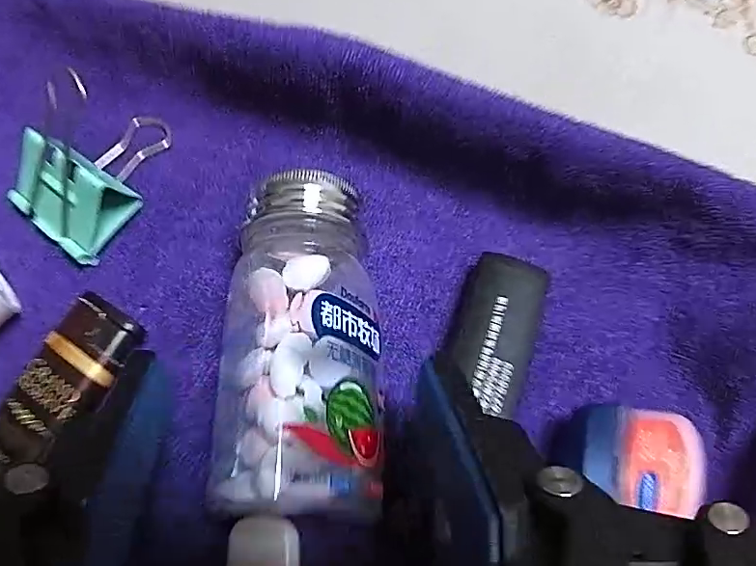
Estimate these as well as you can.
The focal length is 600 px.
In the horizontal range covered by the green binder clip @ (69, 195) and the pink highlighter @ (262, 547), is the pink highlighter @ (262, 547) at the left or right end? Answer: Right.
If a sheet were pulled sideways across the picture so it covered the jar @ (299, 403) before the green binder clip @ (69, 195), which side would it come from, left or right? Answer: Right.
